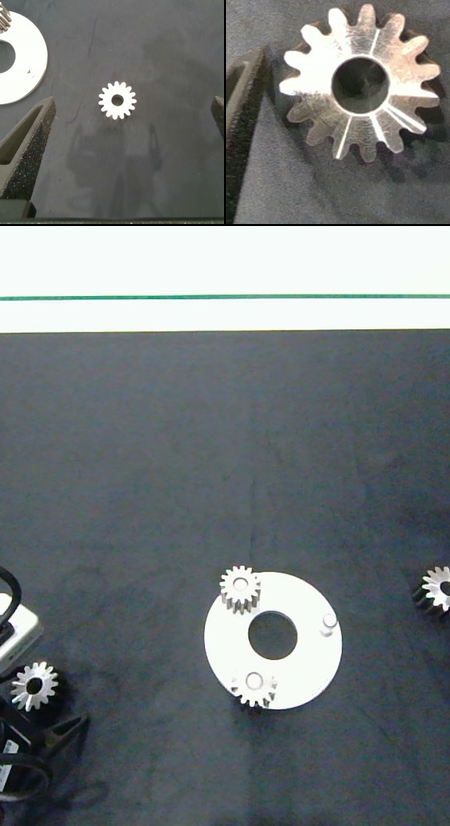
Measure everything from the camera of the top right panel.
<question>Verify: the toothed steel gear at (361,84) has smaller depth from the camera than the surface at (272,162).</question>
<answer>yes</answer>
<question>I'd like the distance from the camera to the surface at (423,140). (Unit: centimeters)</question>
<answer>13.5</answer>
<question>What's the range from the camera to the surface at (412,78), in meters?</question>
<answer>0.104</answer>
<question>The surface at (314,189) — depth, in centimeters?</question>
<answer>14.2</answer>
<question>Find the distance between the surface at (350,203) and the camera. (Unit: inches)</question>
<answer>5.6</answer>
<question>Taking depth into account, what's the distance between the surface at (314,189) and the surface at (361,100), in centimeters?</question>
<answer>4.2</answer>
